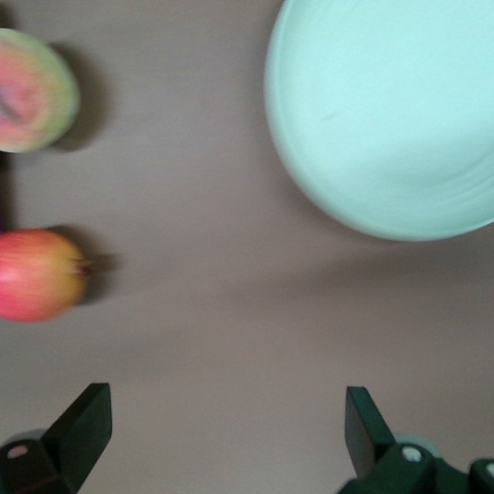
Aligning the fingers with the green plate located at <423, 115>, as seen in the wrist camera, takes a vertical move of 14.4 cm up.
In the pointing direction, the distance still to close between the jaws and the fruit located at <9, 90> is 11.7 cm.
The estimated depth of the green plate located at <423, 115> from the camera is 30.1 cm.
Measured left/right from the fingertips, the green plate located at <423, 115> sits 13.8 cm to the right.
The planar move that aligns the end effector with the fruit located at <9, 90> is 15.2 cm to the left and 15.2 cm up.
